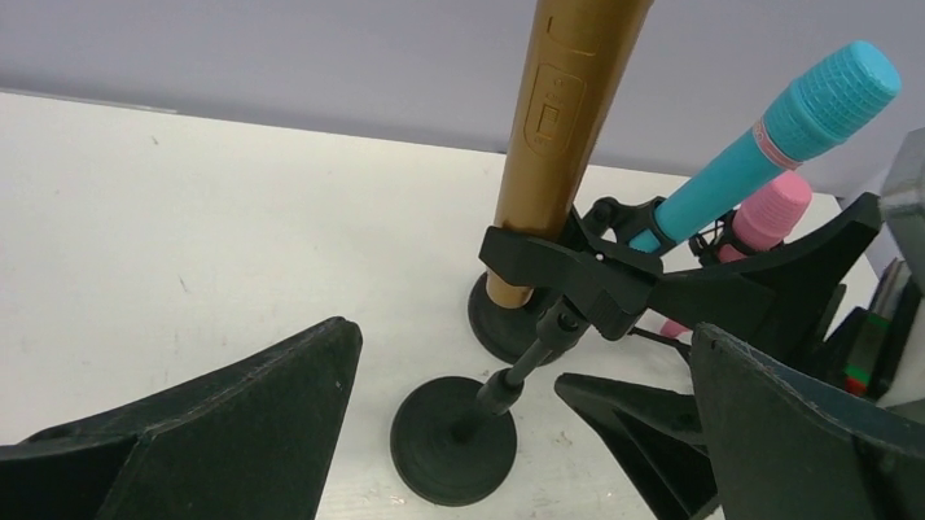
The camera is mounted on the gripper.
(1) Laying a cloth over one half of the frame, left or right, which half leaves the microphone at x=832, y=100 uncovered?
Solution: Left
(2) Should a person facing the camera turn left to look at the microphone?
Solution: Yes
